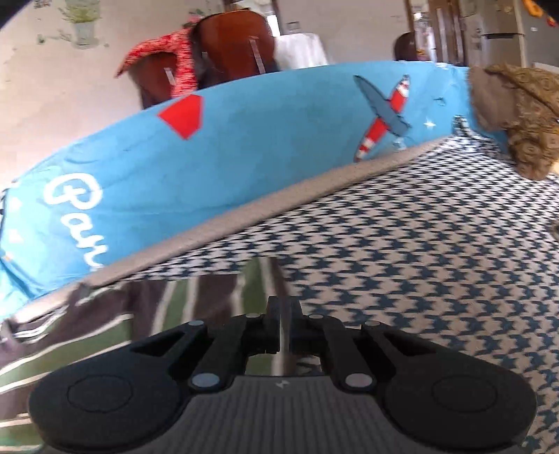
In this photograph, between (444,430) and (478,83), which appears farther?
(478,83)

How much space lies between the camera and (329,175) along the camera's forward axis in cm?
35.1

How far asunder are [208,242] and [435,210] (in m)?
0.268

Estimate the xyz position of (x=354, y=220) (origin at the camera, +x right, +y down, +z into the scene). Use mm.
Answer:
(79, -24, 278)

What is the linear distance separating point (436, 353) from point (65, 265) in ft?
1.275

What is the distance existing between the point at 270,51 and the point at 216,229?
844 mm

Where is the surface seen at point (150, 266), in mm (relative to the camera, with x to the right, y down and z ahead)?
(-152, 29, 273)

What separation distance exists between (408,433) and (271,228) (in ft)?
0.874

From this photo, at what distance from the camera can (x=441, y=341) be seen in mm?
157

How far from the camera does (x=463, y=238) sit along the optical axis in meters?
0.224

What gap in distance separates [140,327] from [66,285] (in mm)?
170

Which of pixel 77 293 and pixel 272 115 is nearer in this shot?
pixel 77 293

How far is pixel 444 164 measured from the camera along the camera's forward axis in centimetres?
34.9

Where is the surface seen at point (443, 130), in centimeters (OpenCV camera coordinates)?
(32.4, -22.3, 41.6)

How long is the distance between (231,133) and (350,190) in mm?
170

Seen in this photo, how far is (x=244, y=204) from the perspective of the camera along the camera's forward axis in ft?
1.072

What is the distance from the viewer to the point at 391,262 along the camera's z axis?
22.4 centimetres

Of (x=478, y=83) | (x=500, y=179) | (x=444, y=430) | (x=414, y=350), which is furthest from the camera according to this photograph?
(x=478, y=83)

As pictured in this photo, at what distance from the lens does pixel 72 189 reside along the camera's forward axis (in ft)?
0.794

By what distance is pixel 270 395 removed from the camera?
51mm

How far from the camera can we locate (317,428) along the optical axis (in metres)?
0.041

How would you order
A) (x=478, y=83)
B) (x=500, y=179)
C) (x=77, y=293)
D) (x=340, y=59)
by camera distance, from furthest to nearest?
(x=340, y=59), (x=478, y=83), (x=500, y=179), (x=77, y=293)

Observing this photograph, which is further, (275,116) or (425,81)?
(425,81)
